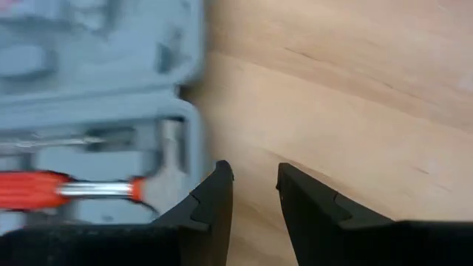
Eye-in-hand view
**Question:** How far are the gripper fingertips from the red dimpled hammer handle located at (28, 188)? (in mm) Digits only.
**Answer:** 140

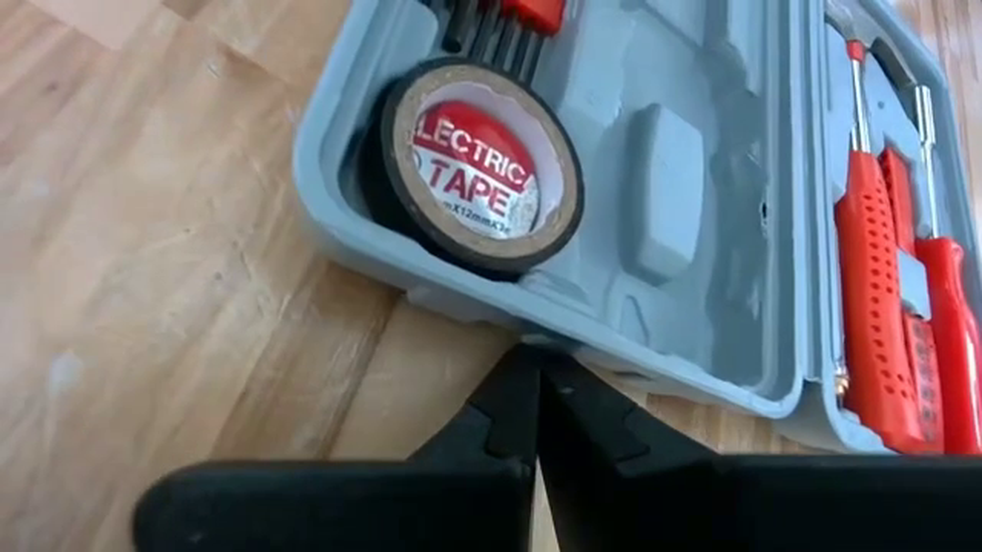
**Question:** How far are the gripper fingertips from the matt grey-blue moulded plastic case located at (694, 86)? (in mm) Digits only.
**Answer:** 103

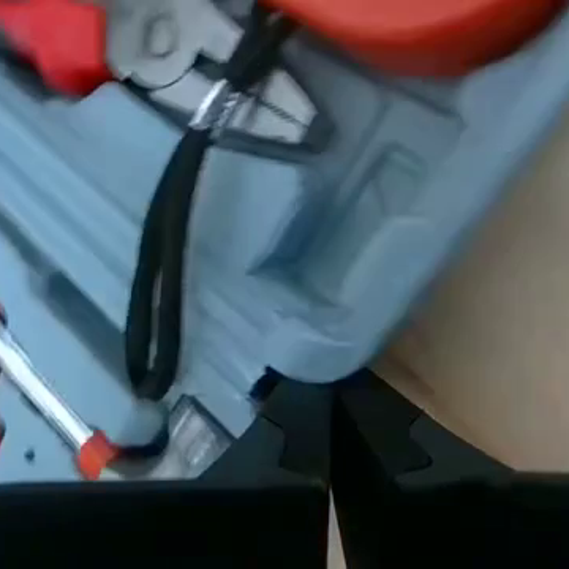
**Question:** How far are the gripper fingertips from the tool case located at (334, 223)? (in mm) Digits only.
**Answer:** 31

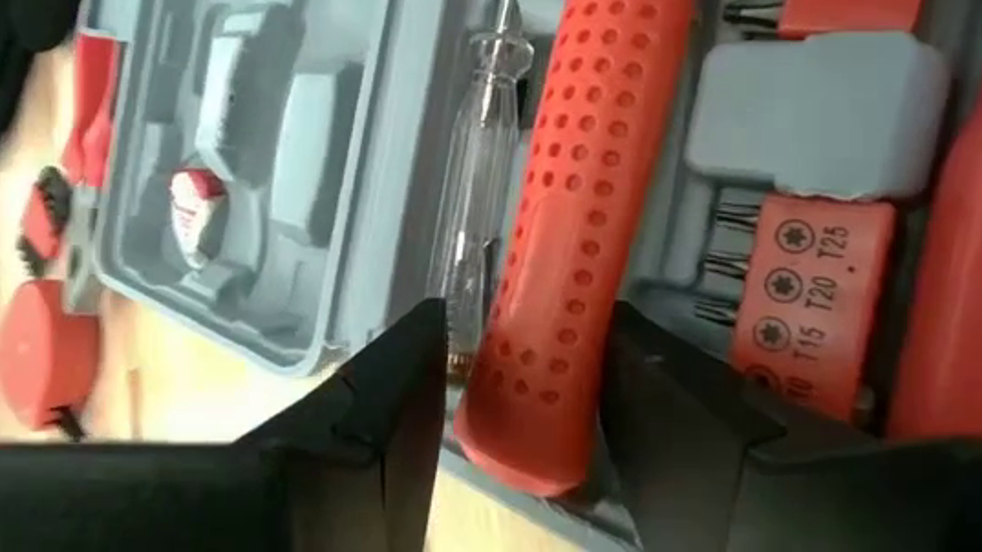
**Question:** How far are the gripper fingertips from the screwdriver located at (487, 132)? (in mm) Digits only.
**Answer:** 39

